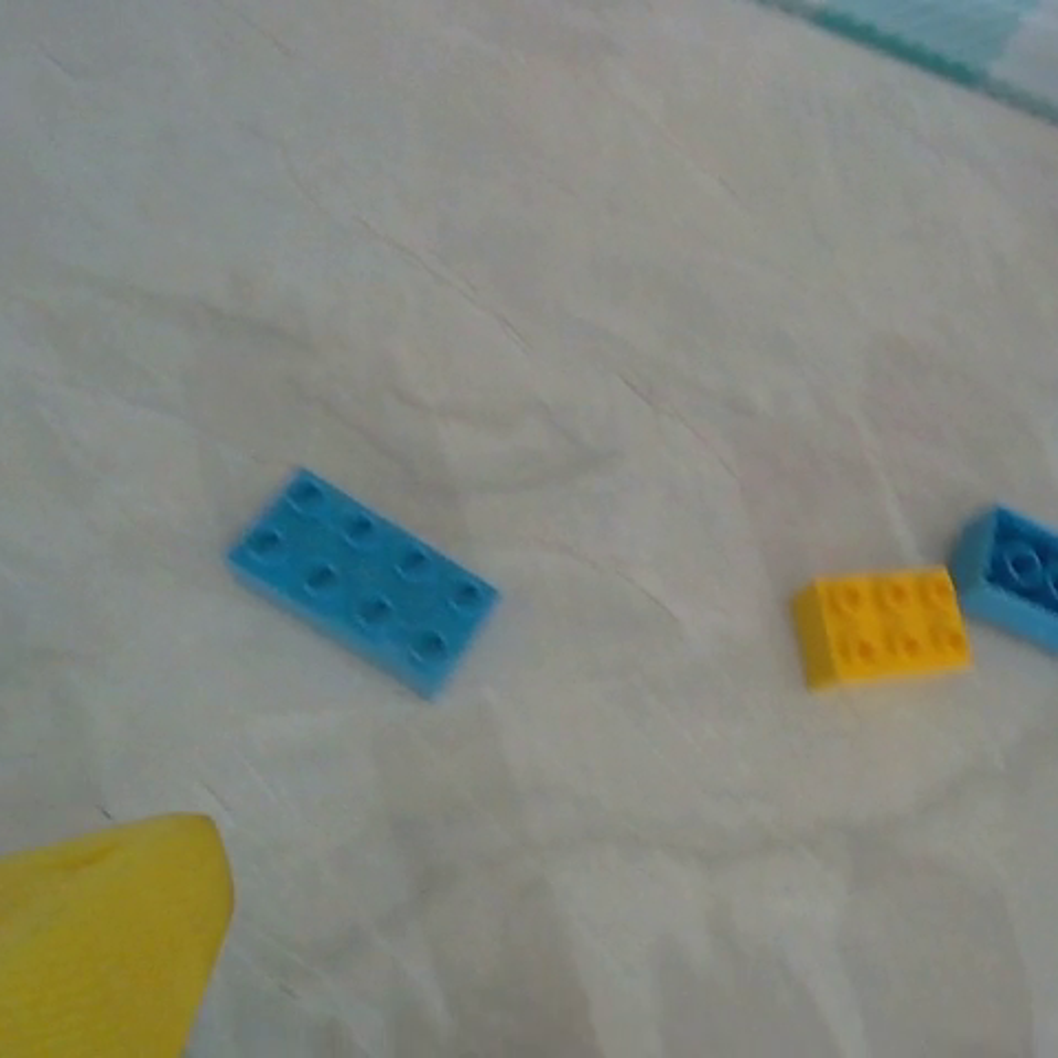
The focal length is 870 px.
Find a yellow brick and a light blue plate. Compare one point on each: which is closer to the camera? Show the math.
Yellow brick: pixel (884, 624), depth: about 26.1 cm
Light blue plate: pixel (364, 580), depth: about 22.0 cm
Compare the depths: 22.0 < 26.1
Closer: light blue plate
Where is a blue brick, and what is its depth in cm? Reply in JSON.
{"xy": [1050, 585], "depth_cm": 28.2}
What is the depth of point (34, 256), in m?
0.247
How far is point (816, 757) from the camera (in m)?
0.261
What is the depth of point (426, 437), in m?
0.262
